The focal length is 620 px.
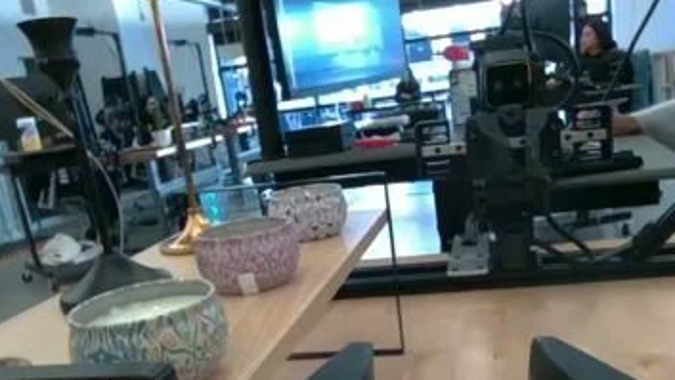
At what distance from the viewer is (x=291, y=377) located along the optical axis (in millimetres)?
592

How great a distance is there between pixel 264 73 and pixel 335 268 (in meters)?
0.85

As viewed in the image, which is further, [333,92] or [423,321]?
[333,92]

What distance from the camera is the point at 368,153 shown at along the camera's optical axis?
1131 millimetres

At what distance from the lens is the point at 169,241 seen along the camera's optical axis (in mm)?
553

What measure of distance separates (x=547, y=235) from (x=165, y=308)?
722 millimetres

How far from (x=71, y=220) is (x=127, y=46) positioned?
5.599ft

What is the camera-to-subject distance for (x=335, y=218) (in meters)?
0.49

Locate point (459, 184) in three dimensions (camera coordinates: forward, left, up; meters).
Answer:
(1.077, -0.216, 0.009)

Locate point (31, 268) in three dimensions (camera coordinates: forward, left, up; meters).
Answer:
(5.031, 2.396, -0.631)

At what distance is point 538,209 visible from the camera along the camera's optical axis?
28.95 inches

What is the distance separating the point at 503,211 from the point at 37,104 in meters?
4.41

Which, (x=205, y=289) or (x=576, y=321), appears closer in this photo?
(x=205, y=289)

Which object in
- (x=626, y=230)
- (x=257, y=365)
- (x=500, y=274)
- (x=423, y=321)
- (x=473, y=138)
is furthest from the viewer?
(x=626, y=230)

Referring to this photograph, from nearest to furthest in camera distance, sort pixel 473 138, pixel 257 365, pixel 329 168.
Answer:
1. pixel 257 365
2. pixel 473 138
3. pixel 329 168

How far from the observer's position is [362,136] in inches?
50.00

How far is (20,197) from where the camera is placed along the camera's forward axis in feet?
15.35

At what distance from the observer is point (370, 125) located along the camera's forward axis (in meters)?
1.36

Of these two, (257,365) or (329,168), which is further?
(329,168)

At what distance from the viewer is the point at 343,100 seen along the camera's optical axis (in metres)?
1.43

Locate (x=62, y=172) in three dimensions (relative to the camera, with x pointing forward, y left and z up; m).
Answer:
(4.778, 2.020, 0.111)

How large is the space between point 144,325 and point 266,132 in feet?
3.30

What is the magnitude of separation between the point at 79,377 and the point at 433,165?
3.036 ft
